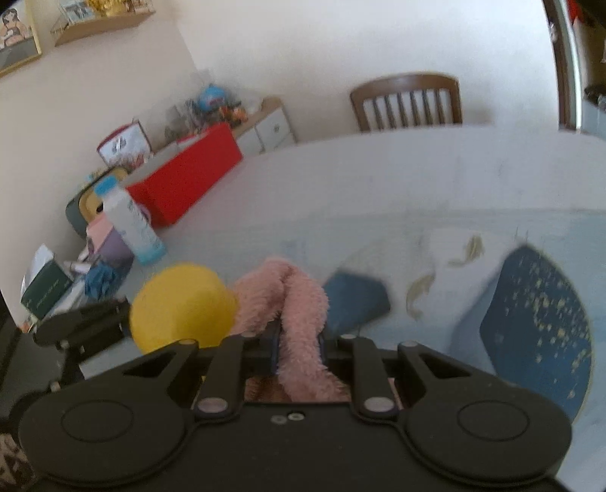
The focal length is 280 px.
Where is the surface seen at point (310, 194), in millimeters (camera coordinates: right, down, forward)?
(18, -91, 398)

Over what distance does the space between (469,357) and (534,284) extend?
91mm

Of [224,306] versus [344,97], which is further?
[344,97]

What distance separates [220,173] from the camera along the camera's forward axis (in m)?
0.59

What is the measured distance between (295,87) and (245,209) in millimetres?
899

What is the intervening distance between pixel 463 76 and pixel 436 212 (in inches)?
39.06

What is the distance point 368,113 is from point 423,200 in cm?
88.1

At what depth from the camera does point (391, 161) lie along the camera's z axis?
397 millimetres

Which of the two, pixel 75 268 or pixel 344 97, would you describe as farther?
pixel 344 97

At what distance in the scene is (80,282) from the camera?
0.48m

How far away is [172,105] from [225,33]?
0.41 meters

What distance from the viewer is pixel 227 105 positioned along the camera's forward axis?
1033 millimetres

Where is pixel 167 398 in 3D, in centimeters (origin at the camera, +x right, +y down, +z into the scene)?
(-3.0, 3.3, 5.5)

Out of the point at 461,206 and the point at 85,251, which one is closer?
the point at 461,206

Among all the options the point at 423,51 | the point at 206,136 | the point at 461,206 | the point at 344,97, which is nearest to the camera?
the point at 461,206

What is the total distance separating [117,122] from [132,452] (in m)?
1.07

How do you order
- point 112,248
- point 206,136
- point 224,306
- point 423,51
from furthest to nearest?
point 423,51 → point 206,136 → point 112,248 → point 224,306

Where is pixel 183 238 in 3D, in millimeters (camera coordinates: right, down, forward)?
(-188, -33, 439)

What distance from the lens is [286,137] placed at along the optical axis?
3.714ft

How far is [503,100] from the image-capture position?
0.79 metres

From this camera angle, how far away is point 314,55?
3.029 feet

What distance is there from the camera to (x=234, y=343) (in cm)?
9.1

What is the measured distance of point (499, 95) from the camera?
0.79m
